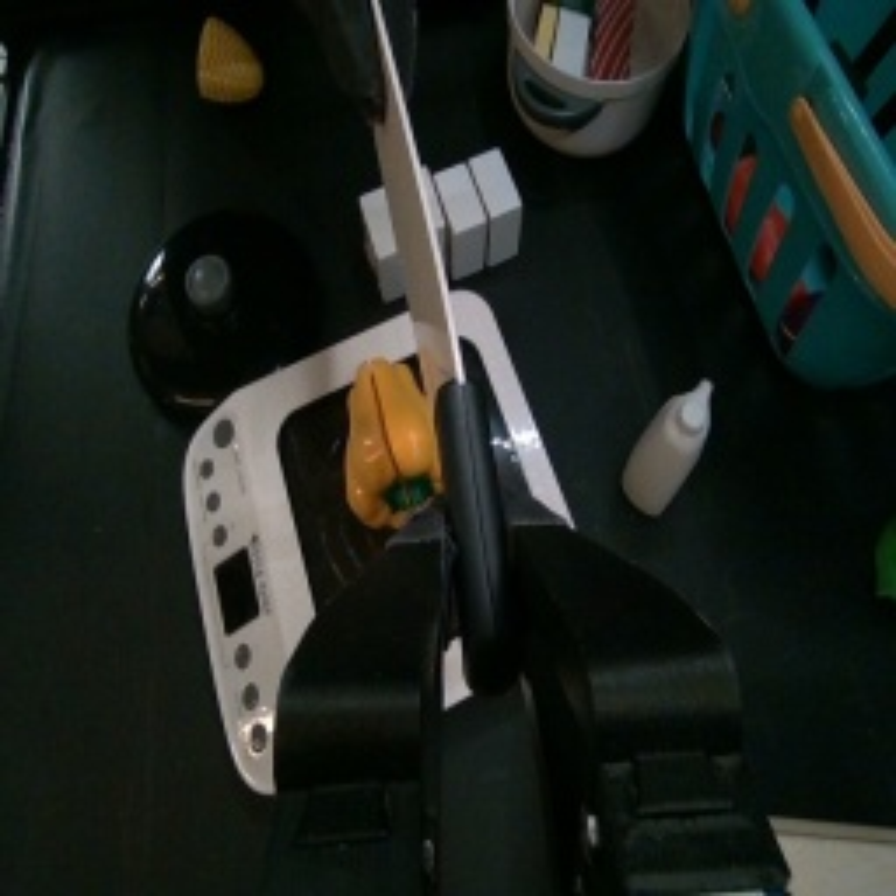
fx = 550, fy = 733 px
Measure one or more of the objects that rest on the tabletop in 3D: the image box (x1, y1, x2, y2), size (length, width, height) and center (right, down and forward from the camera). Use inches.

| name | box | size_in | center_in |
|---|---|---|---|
| white squeeze bottle | [623, 378, 714, 514] | [1.2, 1.0, 2.6] | [4.2, 0.1, 11.1] |
| white rectangular block | [434, 164, 486, 280] | [1.5, 0.9, 1.3] | [0.3, -4.0, 13.5] |
| white rectangular block | [469, 150, 522, 266] | [1.6, 0.9, 1.3] | [1.1, -4.3, 13.7] |

